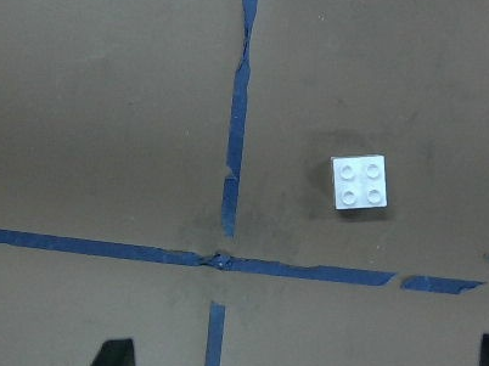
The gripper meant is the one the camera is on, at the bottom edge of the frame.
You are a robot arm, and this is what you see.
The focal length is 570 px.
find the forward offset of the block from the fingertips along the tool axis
Something like 0.193 m.
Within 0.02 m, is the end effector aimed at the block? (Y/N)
N.
